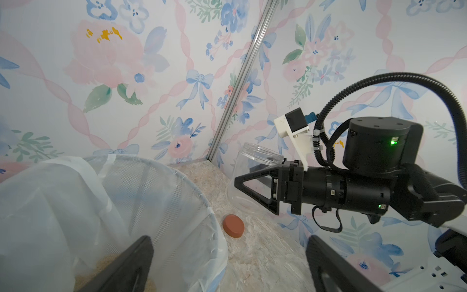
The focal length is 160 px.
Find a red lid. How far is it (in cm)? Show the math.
Pixel: (233, 225)
Endpoints: (223, 221), (243, 231)
Apparent span = √((243 − 223)² + (231 − 221)²) = 22 px
True span ≈ 8.1 cm
Depth = focal length × true span / apparent span = 160 × 8.1 / 22 = 58.9 cm
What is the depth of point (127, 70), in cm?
46.8
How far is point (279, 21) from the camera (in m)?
0.72
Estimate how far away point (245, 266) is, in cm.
49.9
